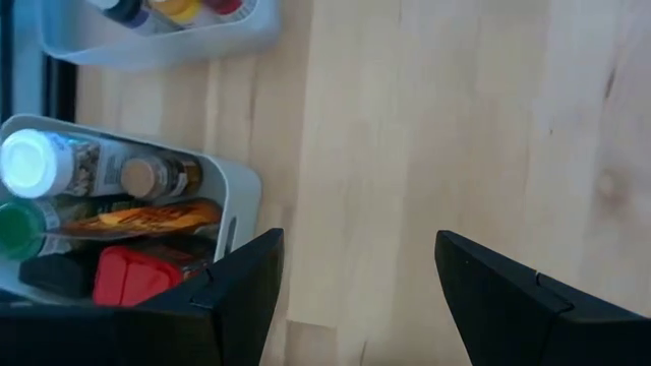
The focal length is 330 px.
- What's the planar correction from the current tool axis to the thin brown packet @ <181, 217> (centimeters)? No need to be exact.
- 12 centimeters to the left / 5 centimeters down
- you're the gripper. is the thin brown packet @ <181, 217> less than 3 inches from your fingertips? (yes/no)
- No
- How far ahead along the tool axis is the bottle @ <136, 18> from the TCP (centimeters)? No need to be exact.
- 17 centimeters
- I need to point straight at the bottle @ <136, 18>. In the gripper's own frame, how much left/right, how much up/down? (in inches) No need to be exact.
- 6 inches to the left / 4 inches up
